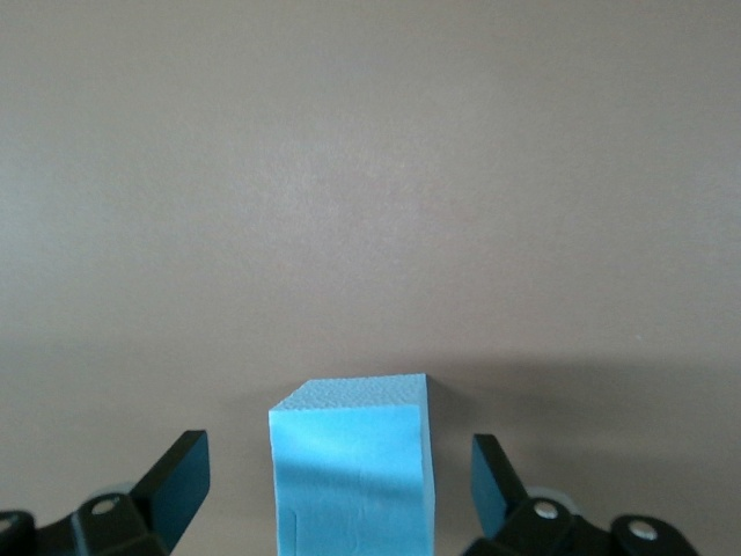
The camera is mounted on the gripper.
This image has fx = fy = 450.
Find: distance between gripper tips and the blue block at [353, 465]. 1.3 cm
